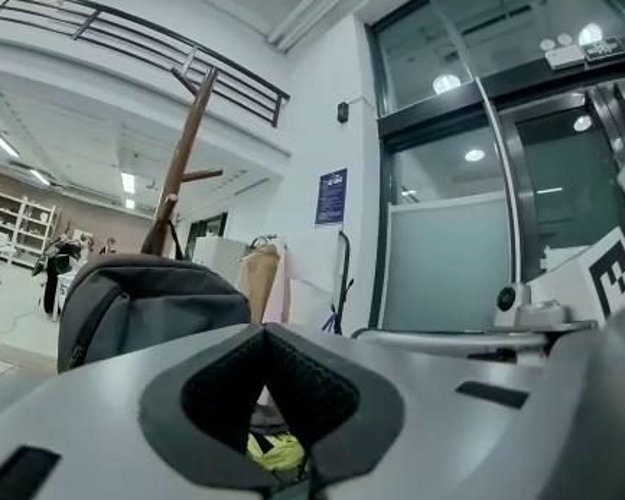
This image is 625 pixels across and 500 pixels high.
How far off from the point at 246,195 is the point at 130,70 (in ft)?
7.091

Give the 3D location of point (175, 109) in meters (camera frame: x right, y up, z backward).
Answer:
(-1.223, 1.298, -1.485)

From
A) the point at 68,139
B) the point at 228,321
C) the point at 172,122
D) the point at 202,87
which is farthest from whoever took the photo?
the point at 68,139

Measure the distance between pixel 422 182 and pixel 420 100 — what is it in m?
0.855

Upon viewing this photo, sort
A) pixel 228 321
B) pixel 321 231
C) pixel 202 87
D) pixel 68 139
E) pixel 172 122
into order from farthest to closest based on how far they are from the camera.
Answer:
pixel 68 139 → pixel 172 122 → pixel 321 231 → pixel 202 87 → pixel 228 321

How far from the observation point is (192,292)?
312 millimetres

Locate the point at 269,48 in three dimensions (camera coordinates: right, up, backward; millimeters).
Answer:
(-528, 3191, -2564)

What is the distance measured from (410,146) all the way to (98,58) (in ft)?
9.635

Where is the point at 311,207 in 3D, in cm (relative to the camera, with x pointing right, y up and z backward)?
(-0.7, 38.6, -197.7)

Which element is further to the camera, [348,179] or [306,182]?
[306,182]

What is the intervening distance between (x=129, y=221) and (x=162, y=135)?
183.85 inches

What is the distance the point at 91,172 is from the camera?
2.870 meters

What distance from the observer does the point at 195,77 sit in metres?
1.762

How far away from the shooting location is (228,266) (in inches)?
95.38

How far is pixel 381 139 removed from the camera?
1857 millimetres

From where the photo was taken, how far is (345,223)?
168.4cm

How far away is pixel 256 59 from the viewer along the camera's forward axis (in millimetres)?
2370

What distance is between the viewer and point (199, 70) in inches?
70.41

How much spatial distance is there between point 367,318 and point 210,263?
1.755m

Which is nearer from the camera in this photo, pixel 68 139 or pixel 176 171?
pixel 176 171

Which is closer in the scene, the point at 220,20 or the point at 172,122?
the point at 172,122

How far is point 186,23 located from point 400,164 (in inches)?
124.58

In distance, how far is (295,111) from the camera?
96.68 inches
